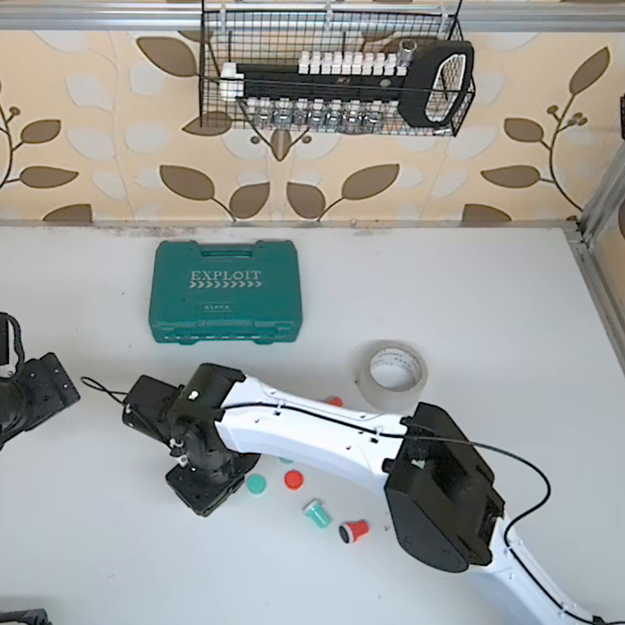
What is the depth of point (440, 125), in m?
0.906
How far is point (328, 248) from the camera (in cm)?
119.0
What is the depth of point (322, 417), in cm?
59.5
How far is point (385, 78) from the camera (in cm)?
85.6
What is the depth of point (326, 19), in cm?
91.9
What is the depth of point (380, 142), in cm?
113.7
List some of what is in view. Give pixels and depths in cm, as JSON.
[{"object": "black white tool in basket", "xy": [426, 82], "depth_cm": 85.3}, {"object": "green plastic tool case", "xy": [252, 293], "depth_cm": 107.4}]
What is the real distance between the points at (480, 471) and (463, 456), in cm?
2.7
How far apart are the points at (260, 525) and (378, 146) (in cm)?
65.6
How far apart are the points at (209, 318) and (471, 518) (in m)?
0.553
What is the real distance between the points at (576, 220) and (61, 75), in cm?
98.1
